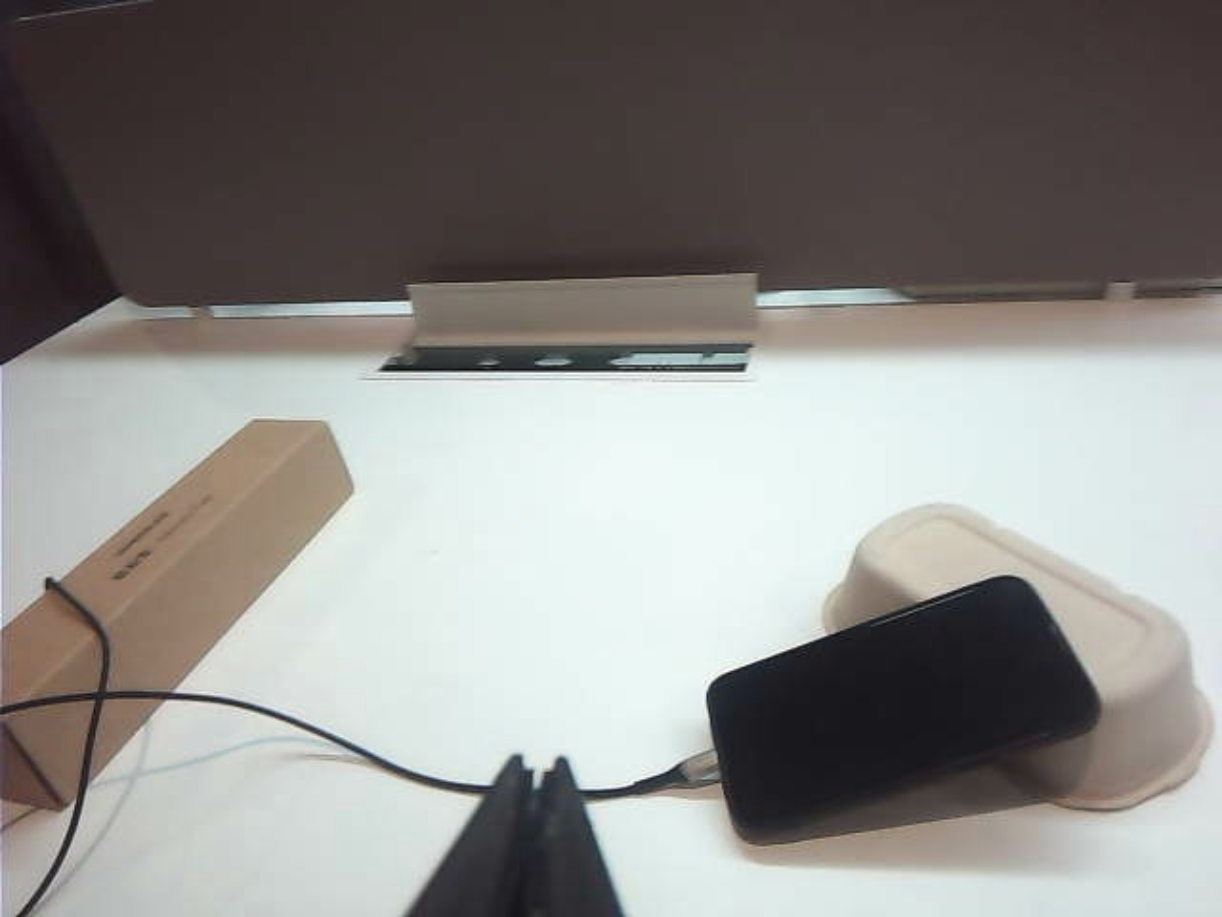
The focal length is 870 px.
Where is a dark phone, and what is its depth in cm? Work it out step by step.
Position in the image: (957, 679)
Edge pixels: (720, 770), (1066, 642)
Apparent size = √((1066 − 720)² + (770 − 642)²) = 369 px
Real size ≈ 16.1 cm
Depth = focal length × real size ÷ apparent size = 870 × 16.1 ÷ 369 = 38.0 cm
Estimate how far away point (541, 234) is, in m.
0.88
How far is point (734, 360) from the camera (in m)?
0.79
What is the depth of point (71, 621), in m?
0.48
